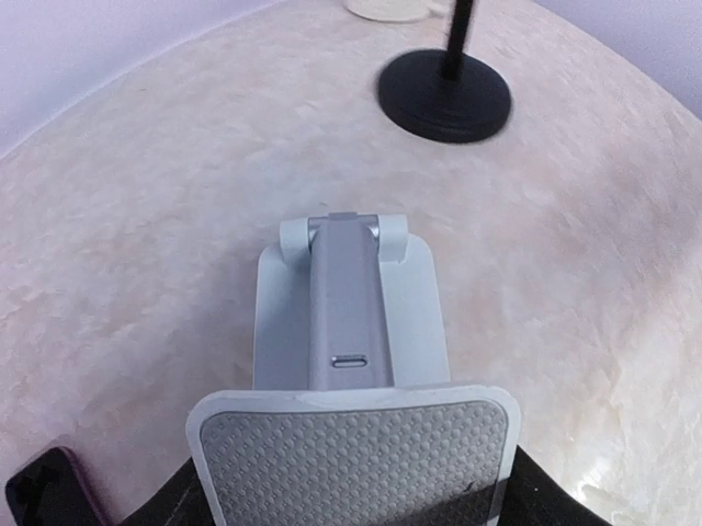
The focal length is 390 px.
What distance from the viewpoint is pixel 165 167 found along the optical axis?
0.261 metres

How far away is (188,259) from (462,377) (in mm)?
173

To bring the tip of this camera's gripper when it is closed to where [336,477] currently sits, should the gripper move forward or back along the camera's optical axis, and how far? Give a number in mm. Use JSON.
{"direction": "back", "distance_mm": 26}

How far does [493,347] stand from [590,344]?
64 millimetres

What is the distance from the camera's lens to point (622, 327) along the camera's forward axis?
0.199 meters

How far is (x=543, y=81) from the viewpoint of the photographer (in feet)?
1.025

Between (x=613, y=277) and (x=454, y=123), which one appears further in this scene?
(x=454, y=123)

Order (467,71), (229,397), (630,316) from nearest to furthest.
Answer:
(229,397) < (630,316) < (467,71)

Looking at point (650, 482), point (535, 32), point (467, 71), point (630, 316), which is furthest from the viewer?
point (535, 32)

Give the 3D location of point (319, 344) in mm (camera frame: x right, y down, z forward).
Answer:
(-9, 21, 100)

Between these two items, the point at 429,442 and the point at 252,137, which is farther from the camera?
the point at 252,137

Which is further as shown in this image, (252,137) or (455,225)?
(252,137)

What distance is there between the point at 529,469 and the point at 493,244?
17.3 centimetres

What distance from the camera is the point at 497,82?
283 millimetres

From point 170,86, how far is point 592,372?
0.405m

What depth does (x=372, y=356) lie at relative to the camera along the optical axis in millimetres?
94

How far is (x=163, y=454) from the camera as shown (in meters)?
0.170

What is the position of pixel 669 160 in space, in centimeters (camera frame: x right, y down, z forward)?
(30.0, -9.8, 27.1)

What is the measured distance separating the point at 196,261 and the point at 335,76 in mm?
197

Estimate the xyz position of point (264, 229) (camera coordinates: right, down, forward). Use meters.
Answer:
(-0.053, -0.021, 0.233)

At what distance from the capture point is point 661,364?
0.186 m

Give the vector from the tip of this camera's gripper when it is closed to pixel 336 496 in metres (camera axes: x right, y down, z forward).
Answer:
(-0.004, -0.003, -0.025)

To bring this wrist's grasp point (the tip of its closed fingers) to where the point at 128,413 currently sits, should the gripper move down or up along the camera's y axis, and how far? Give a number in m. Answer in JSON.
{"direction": "down", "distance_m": 0.032}

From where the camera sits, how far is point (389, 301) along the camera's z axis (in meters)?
0.144

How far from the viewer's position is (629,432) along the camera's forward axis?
0.554 feet

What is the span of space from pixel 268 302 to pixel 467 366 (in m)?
0.110

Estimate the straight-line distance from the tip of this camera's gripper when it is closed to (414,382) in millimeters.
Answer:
44
